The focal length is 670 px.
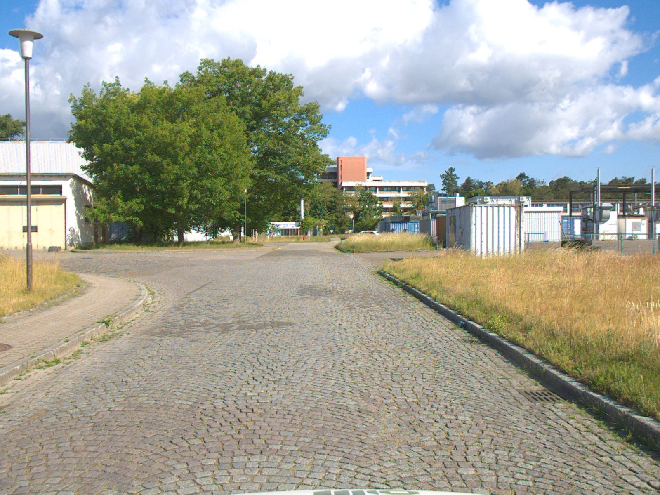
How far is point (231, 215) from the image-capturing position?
65.5 metres

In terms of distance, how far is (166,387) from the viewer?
662 cm

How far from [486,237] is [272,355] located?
23239 mm

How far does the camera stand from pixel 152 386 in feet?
21.9

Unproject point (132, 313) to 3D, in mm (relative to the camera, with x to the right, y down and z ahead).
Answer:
(-3854, 1223, 13000)

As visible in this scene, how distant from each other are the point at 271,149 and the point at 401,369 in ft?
216

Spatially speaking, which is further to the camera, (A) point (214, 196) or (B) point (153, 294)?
(A) point (214, 196)

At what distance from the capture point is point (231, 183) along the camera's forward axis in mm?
53924

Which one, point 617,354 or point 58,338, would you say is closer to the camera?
point 617,354

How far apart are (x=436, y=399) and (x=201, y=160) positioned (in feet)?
151

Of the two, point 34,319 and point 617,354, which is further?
point 34,319

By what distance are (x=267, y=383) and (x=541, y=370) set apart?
3173mm

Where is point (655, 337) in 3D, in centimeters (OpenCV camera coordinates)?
(345, 91, 705)

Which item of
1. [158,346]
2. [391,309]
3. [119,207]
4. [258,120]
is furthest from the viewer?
[258,120]

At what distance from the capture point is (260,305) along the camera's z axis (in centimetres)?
1369

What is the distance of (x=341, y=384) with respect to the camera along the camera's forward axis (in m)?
6.83

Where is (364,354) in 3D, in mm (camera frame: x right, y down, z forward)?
(437, 1288, 8444)

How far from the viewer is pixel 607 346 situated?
7.45 m

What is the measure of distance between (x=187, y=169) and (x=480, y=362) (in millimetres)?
44105

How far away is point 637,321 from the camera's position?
801 cm

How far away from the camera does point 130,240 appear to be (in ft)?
203

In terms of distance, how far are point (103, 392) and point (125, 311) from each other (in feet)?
20.9

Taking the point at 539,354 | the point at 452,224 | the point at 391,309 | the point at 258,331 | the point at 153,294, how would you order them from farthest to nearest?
the point at 452,224 → the point at 153,294 → the point at 391,309 → the point at 258,331 → the point at 539,354
